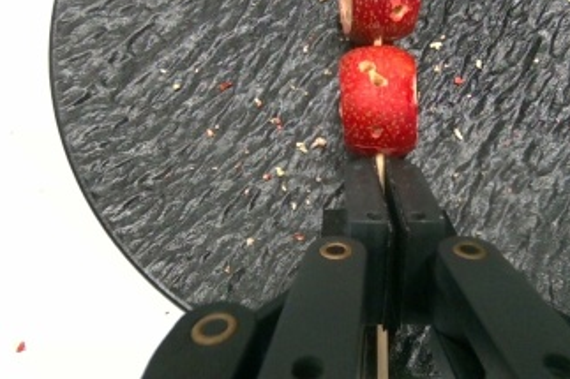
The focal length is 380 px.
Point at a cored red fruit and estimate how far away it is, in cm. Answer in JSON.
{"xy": [378, 67], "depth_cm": 8.8}
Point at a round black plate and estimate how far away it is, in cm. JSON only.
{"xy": [198, 43], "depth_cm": 12.4}
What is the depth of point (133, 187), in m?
0.107
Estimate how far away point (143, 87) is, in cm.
11.7
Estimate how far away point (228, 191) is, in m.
0.112
